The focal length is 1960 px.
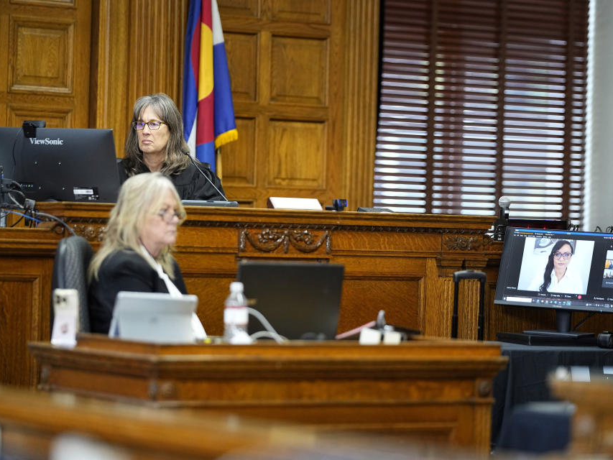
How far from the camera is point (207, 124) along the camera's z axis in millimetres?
11714

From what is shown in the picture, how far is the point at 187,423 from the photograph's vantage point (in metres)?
2.47

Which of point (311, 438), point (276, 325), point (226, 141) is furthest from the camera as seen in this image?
point (226, 141)

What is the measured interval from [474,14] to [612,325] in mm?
4811

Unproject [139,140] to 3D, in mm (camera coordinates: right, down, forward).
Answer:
(-764, -408, 8956)

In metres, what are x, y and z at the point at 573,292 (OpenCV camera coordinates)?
(1.18, 0.27, 8.63)

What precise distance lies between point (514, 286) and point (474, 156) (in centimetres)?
508

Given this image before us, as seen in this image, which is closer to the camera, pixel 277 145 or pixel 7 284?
pixel 7 284

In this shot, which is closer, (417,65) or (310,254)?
(310,254)

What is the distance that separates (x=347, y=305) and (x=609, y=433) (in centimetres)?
477

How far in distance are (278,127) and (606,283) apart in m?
4.25

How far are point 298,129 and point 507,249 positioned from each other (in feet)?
13.0

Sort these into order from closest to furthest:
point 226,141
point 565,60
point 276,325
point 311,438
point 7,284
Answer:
point 311,438, point 276,325, point 7,284, point 226,141, point 565,60

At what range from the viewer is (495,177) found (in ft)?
45.2

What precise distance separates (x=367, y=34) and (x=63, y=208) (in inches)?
212

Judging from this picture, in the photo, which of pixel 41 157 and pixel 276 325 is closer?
pixel 276 325

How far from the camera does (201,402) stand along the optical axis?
4.71 metres

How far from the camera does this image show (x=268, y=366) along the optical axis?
4809 millimetres

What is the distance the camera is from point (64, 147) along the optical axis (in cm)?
821

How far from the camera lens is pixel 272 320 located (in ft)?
18.4

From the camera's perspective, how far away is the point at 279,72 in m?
12.4

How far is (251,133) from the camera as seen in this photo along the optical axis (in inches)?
489

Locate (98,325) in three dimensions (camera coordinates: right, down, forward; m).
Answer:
(-0.64, 0.29, 6.01)
